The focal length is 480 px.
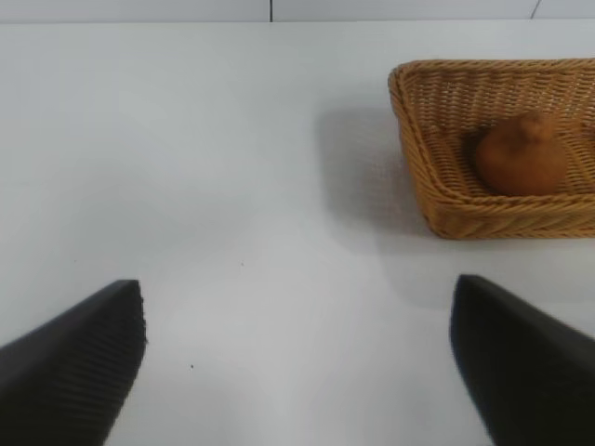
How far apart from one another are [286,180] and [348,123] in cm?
11.5

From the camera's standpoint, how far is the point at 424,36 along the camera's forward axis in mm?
677

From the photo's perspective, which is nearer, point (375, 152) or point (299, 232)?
point (299, 232)

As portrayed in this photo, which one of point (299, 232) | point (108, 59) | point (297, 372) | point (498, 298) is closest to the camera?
point (498, 298)

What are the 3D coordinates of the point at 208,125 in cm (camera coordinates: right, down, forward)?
(-10.6, -9.5, 53.9)

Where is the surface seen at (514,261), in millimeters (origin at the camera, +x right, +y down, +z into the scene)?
(195, 47, 446)

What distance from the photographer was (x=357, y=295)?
0.415 metres

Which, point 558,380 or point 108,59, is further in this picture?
point 108,59

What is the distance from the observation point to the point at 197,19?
66.7cm

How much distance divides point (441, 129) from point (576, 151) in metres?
0.143

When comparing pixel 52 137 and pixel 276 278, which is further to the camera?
pixel 52 137

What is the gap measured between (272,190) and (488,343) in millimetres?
389

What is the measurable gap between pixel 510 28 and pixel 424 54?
0.159 meters

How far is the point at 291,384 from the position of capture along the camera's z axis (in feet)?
1.195

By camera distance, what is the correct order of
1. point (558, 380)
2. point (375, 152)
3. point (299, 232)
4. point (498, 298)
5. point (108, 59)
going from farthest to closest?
point (108, 59) > point (375, 152) > point (299, 232) > point (498, 298) > point (558, 380)

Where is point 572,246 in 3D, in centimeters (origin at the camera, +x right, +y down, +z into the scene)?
(25.6, 3.4, 46.1)

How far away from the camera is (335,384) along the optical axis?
0.366 metres

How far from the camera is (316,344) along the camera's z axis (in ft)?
1.264

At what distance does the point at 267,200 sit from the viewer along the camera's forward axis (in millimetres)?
476

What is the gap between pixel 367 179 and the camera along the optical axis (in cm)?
50.1

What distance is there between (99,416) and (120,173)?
0.420 m

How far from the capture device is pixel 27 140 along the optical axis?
1.664 ft

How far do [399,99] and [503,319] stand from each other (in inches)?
15.20
